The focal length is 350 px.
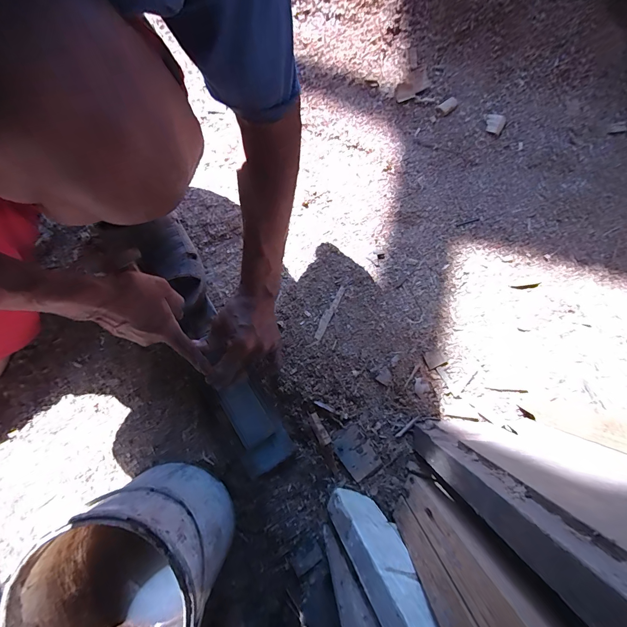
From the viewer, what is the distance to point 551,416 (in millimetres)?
481

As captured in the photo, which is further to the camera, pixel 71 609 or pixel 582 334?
pixel 582 334

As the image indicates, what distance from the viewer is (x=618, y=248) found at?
25.15 inches

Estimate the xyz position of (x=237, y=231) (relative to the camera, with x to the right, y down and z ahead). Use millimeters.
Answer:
(-138, -148, 623)

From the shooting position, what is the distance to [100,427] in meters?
0.54

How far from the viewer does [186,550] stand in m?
0.35

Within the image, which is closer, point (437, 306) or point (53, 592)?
point (53, 592)

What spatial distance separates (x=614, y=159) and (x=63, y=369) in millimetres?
1070

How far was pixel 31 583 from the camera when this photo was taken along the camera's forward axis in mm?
352

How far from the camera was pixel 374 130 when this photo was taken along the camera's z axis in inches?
26.01

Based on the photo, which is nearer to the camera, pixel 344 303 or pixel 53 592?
pixel 53 592

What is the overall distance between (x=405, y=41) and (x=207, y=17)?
0.55 meters

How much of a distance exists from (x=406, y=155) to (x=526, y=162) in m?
0.23

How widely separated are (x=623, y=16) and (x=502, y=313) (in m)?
0.64

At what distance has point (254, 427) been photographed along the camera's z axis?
1.643 ft

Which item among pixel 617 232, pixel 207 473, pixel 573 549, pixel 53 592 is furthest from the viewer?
pixel 617 232

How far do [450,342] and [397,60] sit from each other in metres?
0.54

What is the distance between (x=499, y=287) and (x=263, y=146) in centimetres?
46.5

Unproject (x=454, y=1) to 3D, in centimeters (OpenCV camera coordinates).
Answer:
(25.4, -56.4, 62.4)

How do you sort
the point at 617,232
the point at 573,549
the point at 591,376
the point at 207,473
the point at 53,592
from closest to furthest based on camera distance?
the point at 573,549, the point at 53,592, the point at 207,473, the point at 591,376, the point at 617,232

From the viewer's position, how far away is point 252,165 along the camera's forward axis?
1.366 feet

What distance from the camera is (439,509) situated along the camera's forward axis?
1.327 feet

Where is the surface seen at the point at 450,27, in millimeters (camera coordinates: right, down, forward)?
(256, -532, 643)
